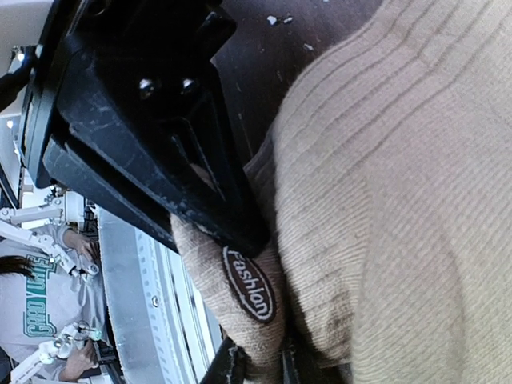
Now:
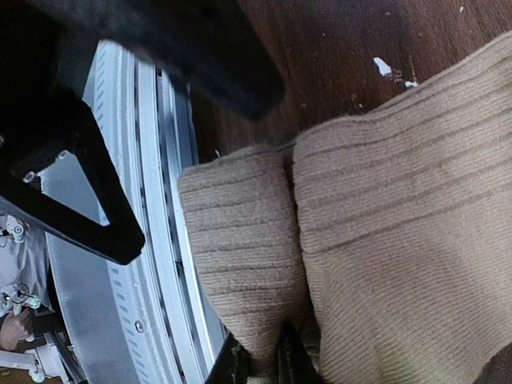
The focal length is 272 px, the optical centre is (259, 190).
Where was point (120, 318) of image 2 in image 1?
[147, 307]
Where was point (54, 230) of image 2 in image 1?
moved
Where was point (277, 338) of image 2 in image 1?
on the gripper
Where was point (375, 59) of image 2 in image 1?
[266, 17]
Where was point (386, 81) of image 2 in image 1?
[272, 26]
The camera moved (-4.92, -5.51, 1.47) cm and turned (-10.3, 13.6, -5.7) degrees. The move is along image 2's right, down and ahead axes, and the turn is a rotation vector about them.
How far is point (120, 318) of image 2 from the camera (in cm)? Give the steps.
Same point in image 1: (147, 307)
Lens distortion: too large to triangulate
Depth ≈ 20.5 cm
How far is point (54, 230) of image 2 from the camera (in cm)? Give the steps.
Same point in image 1: it moved, so can't triangulate
Depth ≈ 7.9 cm
